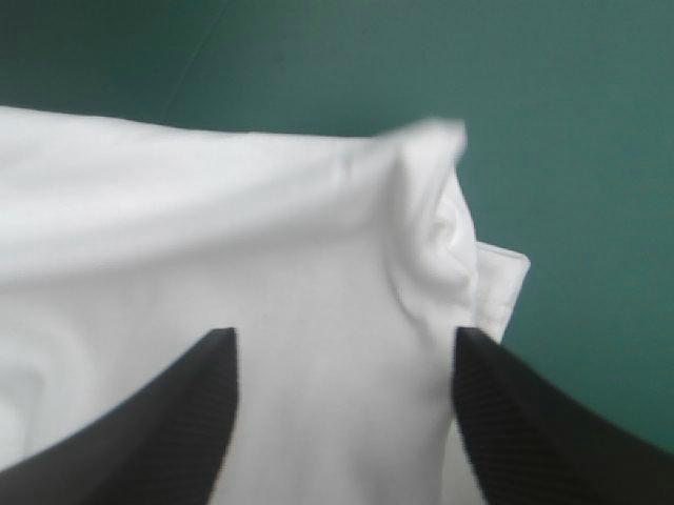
<question>In image terms, is the T-shirt seen at [212, 242] left of the end effector? Answer in JSON.</question>
<answer>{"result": true}</answer>
<question>Along the line the hand is pointing, how far ahead of the fingertips does the T-shirt seen at [212, 242] lie in cm? Answer in JSON.</question>
<answer>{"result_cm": 4.7}</answer>
<question>For the gripper to line up with the T-shirt seen at [212, 242], what vertical move in the gripper's own frame is needed in cm? Answer in JSON. Use signs: + is up.</question>
<answer>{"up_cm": 1.2}</answer>
